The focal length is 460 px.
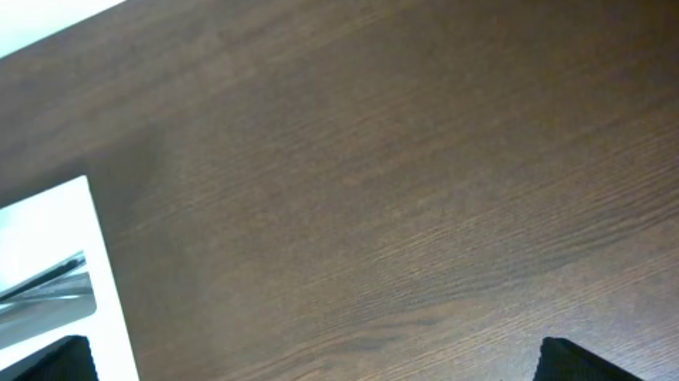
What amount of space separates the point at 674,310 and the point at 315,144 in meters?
0.317

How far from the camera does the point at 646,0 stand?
0.436 m

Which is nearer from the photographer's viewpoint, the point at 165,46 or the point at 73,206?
the point at 73,206

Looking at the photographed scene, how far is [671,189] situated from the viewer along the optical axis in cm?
39.4

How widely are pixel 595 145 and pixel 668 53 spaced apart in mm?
110

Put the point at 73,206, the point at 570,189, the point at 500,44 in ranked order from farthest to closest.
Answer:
the point at 500,44, the point at 570,189, the point at 73,206

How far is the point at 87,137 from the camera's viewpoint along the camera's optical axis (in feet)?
1.452

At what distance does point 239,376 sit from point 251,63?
0.289m

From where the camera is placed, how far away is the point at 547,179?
40.3 centimetres

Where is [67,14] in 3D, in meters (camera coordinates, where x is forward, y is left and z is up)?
(0.461, 0.283, 0.183)

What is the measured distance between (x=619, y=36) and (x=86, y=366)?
488 millimetres

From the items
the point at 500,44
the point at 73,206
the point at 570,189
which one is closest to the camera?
the point at 73,206

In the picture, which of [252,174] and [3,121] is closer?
[252,174]

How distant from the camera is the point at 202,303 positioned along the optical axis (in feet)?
1.302

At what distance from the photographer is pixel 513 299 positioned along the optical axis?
38.2cm

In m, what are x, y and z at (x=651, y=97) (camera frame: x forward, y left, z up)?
(0.413, -0.269, 0.081)

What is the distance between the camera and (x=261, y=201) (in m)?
0.415

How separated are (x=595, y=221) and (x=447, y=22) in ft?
0.726

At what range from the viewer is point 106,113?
0.447 meters

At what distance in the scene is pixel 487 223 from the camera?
0.397 m

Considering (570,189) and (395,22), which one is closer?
(570,189)

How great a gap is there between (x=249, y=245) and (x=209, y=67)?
184 millimetres

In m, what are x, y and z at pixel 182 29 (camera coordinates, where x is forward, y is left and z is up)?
(0.464, 0.161, 0.166)
